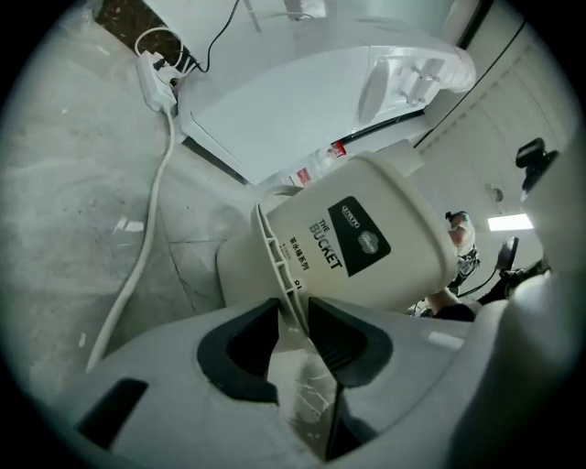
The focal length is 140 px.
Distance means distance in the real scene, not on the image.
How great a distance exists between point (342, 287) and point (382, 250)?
0.148ft

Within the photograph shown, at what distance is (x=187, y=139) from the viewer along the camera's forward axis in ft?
0.683

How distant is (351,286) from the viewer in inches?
4.37

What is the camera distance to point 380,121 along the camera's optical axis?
0.375 metres

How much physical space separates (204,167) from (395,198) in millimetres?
319

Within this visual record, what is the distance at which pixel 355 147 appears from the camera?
144.6cm

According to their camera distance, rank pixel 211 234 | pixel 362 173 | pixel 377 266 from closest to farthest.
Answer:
pixel 377 266 < pixel 362 173 < pixel 211 234

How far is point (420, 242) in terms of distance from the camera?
0.287ft

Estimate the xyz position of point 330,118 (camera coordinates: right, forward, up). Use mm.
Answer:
(99, 295, 291)

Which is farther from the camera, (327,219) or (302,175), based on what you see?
(302,175)

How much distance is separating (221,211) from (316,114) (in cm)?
30.4

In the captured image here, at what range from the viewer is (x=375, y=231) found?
10.3 centimetres

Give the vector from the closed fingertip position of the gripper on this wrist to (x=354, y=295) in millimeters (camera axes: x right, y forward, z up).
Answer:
(48, 3, -6)

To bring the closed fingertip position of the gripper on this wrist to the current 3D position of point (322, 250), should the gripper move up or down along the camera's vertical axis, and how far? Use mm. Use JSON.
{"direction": "up", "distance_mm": 36}

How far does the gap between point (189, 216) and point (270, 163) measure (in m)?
0.289

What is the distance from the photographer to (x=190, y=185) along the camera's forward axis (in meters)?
0.181

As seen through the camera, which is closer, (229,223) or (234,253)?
(234,253)

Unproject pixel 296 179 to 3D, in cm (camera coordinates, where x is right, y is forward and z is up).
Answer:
(1.7, 71.5, 27.0)

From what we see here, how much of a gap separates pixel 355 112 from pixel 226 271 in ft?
1.566

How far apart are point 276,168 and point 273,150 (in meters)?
0.082

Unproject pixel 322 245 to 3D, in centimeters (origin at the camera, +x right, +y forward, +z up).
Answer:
(2.5, 11.4, -1.2)

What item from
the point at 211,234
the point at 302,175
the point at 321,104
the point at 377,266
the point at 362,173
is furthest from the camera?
the point at 302,175

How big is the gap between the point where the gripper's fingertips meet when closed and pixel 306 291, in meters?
0.003

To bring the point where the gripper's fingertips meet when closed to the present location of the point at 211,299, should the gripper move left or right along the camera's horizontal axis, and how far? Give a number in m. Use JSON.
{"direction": "left", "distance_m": 0.098}

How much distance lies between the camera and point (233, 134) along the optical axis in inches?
8.93

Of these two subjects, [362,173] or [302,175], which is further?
[302,175]

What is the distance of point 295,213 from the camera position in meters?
0.131
